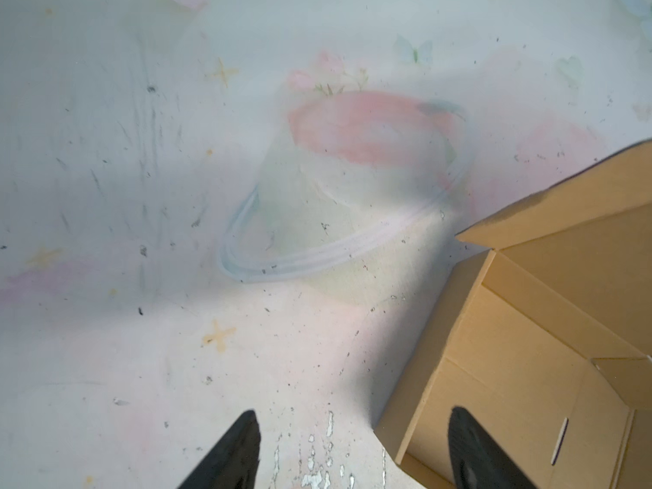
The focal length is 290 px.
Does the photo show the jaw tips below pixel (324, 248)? Yes.
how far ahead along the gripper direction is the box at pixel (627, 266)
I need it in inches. Estimated 3 inches.
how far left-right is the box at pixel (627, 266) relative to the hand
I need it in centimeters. Close to 15 centimeters right.
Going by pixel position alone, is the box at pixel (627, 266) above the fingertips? Yes.
